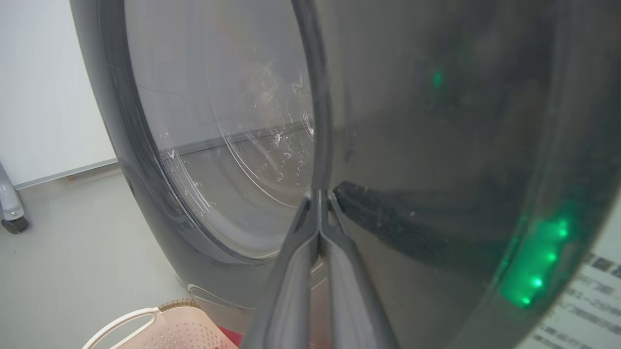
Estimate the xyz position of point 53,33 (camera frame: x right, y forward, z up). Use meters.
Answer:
(-0.872, 0.738, 0.550)

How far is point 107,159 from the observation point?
104.9 cm

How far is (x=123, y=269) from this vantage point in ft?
2.032

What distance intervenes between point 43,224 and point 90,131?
1.350 ft

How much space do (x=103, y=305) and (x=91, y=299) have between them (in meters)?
0.040

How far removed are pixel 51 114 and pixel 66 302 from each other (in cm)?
74.0

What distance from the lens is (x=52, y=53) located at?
759 millimetres

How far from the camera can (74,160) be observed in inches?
37.05

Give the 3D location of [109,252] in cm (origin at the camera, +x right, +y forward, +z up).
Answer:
(-58.0, 66.9, -16.9)

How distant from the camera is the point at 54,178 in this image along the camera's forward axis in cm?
90.7

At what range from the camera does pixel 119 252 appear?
2.200ft

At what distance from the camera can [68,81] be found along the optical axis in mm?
830

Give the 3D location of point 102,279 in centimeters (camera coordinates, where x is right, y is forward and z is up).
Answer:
(-53.2, 58.7, -21.9)

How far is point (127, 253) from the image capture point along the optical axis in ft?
2.194

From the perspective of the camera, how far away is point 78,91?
2.854 ft

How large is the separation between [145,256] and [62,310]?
20.3 centimetres

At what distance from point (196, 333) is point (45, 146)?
100.7cm
